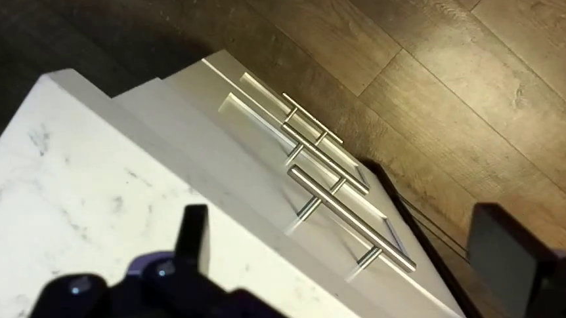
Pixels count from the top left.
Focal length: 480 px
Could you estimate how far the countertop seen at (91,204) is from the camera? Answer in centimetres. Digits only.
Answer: 28.8
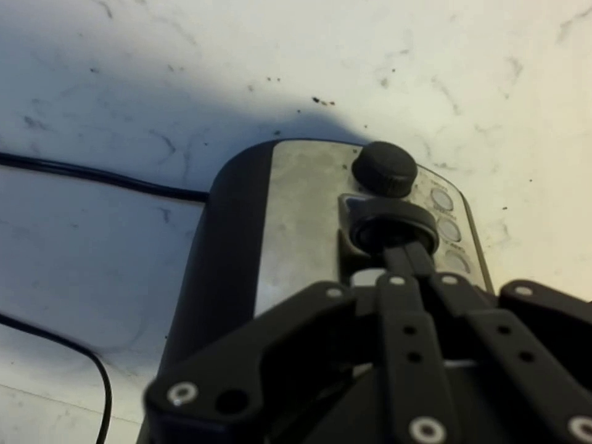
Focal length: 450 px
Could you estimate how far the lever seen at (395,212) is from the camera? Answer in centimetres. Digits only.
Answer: 18.2
